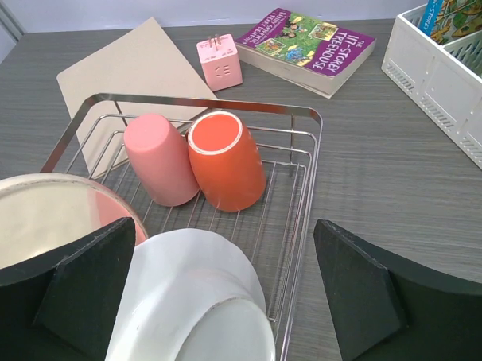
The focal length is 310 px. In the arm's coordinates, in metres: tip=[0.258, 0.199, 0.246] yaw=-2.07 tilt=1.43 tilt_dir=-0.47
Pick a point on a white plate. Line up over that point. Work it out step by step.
White plate: at (204, 318)
Spot straight below the gripper: (270, 315)
Offset right in the image ≈ -0.024 m
Offset up in the image ≈ -0.030 m
Image right, in the arm's axes = (cos(yaw), sin(yaw)) = (cos(-2.07), sin(-2.07)) = (-0.479, -0.878)
Image up, in the arm's axes = (-sin(yaw), cos(yaw)) = (0.878, -0.479)
Move = offset right * image right + offset up * image up = -0.024 * (-0.479, -0.878) + (-0.030) * (0.878, -0.479) = (-0.015, 0.035) m
New position = tip + move = (0.258, 0.199) + (-0.015, 0.035) = (0.243, 0.234) m
Distance to move = sqrt((-0.015)^2 + 0.035^2) = 0.038 m
Lined up already (within 0.02 m)? 0.038 >= 0.02, so no
